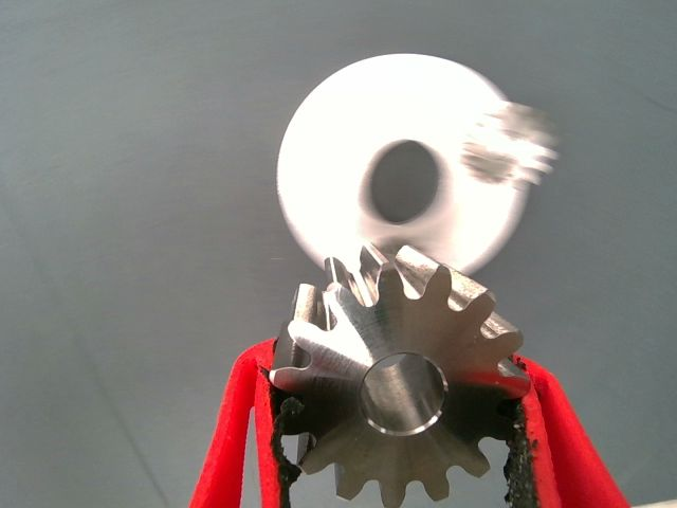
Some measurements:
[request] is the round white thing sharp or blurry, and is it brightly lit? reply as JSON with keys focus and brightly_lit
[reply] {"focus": "blurry", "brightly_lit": true}
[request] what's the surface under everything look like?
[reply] It's a plain, mostly flat grey surface.
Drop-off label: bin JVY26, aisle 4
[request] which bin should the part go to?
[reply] The part should go to bin JVY26.
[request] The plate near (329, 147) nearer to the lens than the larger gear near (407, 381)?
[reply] No.
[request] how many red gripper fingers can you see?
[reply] Two red gripper fingers are visible.
